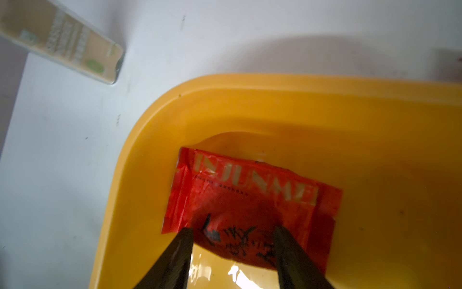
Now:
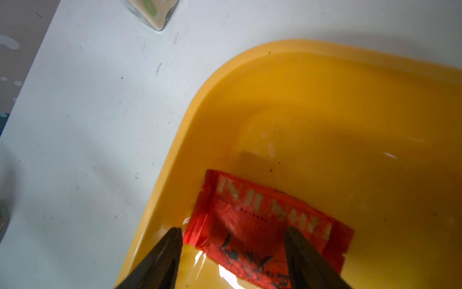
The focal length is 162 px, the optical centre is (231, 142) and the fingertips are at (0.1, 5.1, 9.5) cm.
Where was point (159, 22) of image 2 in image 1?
[110, 76]
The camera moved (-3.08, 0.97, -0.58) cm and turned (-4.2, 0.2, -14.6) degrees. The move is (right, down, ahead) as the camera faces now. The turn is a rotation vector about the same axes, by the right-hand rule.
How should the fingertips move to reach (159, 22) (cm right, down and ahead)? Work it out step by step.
Match in image 1: (110, 76)
Lens distortion: small
Corrected for the turn = (110, 76) rotated by (4.2, -0.2, 14.6) degrees = (127, 31)
Disparity in x = 127 - 159 = -32 px
Pixels from centre = 127 - 231 = -104 px
Depth = (focal length * move right - pixels from centre * move ahead) / disparity = (162 * (-3.08) - (-104) * (-0.58)) / (-32) = (-498.96 - 60.32) / (-32) = -559.28 / (-32) = 17.5 cm
Right of the camera ≈ -7.7 cm
Down from the camera ≈ -12.1 cm
Offset = (right, down, depth) - fingertips = (-7.7, -12.1, 17.5) - (0.1, 5.1, 9.5) = (-7.8, -17.2, 8.0) cm
Between the fingers? no
